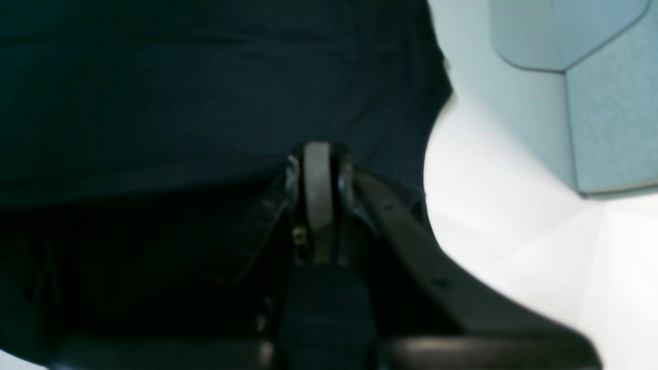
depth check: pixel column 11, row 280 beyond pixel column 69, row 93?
No

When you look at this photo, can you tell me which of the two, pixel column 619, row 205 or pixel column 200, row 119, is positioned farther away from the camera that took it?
Pixel column 619, row 205

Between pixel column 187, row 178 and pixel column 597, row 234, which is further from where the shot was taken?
Pixel column 597, row 234

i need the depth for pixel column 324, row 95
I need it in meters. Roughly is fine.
0.21 m

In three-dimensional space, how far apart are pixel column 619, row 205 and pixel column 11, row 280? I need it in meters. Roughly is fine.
0.42 m

